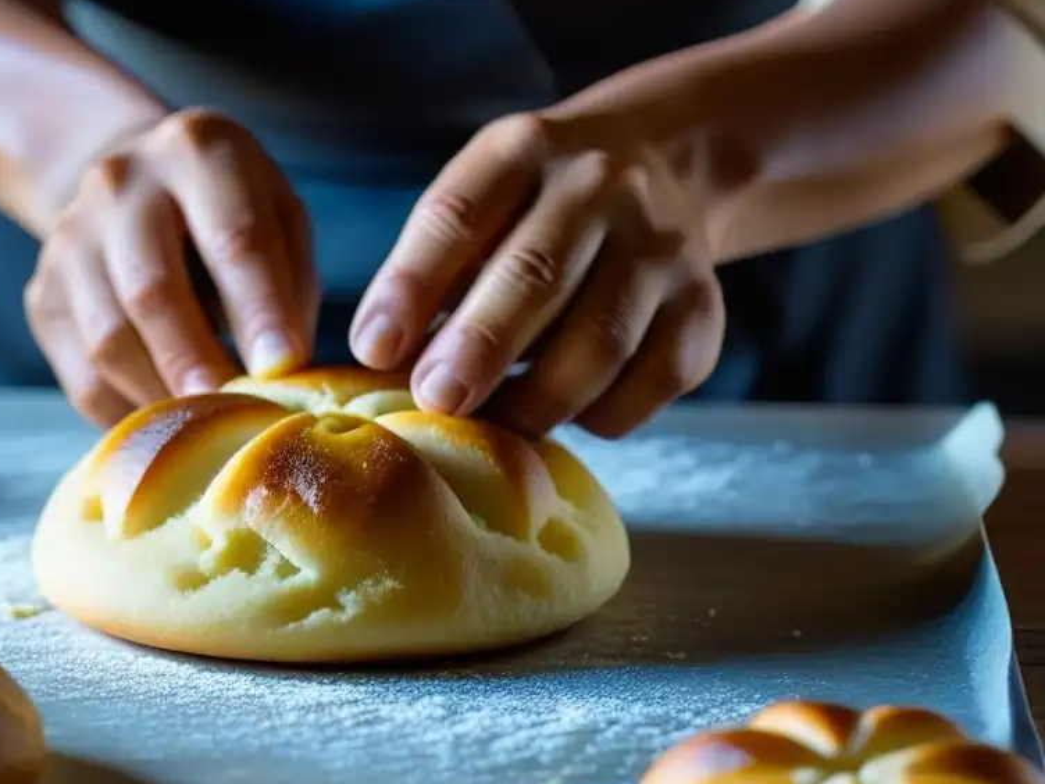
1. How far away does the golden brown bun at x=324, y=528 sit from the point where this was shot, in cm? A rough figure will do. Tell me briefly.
The estimated depth of the golden brown bun at x=324, y=528 from the camera is 79 centimetres.
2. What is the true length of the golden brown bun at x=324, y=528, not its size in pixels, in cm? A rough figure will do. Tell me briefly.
Judging from the image, the golden brown bun at x=324, y=528 is about 16 centimetres long.
